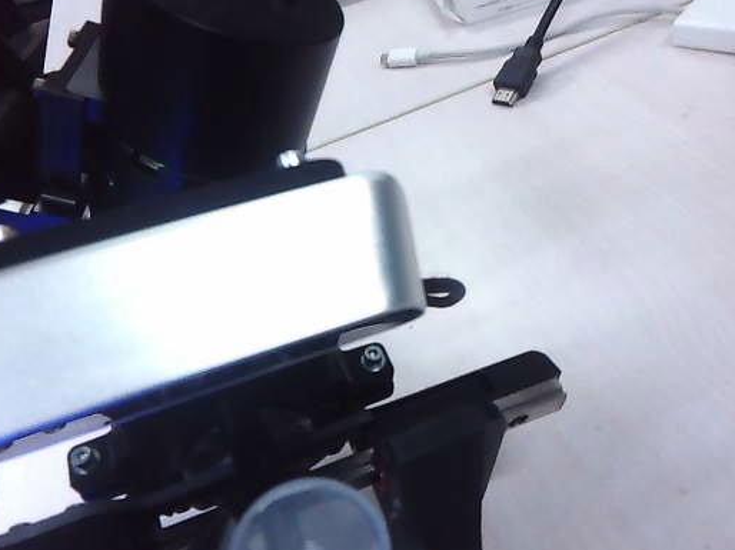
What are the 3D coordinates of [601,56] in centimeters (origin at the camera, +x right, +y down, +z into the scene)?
(14.0, -13.1, 38.9)

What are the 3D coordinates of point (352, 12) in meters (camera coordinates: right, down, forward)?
(-0.012, -0.207, 0.512)

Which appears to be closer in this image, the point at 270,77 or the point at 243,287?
the point at 243,287

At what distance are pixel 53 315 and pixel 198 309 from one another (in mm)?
17

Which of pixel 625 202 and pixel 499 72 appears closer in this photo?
pixel 625 202

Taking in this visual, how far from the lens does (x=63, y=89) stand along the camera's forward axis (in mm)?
158

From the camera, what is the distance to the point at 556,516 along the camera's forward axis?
211 mm

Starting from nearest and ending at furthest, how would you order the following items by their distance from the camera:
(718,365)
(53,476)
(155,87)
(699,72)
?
1. (155,87)
2. (718,365)
3. (53,476)
4. (699,72)

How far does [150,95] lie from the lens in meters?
0.151

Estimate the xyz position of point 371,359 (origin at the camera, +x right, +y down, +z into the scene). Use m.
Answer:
(0.001, 0.022, 0.167)

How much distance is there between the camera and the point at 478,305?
0.279 meters

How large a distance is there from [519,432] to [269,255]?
172 mm

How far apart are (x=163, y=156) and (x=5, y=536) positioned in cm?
9.0

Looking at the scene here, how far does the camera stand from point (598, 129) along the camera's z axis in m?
0.343

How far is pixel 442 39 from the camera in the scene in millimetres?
449

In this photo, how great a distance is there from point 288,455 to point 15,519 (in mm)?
168

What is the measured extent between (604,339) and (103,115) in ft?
0.632

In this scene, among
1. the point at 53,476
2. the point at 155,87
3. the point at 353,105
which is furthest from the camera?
the point at 353,105

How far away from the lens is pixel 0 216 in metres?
0.169

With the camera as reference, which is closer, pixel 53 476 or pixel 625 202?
pixel 53 476

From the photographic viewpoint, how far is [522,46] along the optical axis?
38.7 centimetres

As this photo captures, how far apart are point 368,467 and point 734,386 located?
14.3 centimetres

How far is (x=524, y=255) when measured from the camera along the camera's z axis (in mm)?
293
